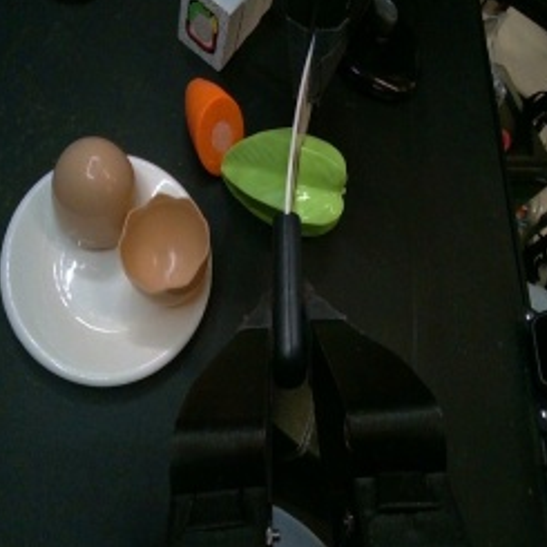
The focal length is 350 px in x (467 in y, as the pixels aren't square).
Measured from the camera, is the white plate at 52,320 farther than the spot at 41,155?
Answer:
No
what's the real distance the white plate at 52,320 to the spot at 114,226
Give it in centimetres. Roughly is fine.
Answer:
5 centimetres
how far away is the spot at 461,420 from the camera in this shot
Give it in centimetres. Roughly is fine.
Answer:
26 centimetres
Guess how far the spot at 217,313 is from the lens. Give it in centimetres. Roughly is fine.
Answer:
22 centimetres
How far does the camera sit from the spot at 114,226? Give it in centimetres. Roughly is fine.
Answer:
19 centimetres
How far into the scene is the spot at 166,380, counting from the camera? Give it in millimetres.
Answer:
201 millimetres
